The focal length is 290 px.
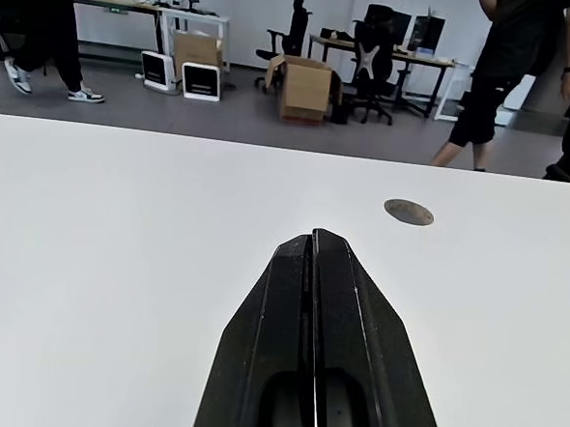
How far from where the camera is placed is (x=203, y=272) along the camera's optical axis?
0.219 metres

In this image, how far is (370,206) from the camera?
33.5cm

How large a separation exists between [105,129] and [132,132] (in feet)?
0.116

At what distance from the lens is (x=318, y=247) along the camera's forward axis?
0.079 metres

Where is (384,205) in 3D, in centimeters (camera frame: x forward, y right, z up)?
(34.3, 11.8, 0.9)

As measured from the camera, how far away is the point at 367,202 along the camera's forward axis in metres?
0.341

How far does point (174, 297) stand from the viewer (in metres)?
0.198

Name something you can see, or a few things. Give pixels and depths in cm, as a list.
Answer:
- little grey round disc (408,213): 33.6 cm

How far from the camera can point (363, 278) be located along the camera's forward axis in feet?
0.227

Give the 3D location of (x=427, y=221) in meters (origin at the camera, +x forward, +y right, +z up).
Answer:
(0.326, 0.161, -0.009)

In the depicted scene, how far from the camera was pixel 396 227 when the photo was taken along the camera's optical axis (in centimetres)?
30.8

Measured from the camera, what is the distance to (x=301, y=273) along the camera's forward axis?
0.072 metres
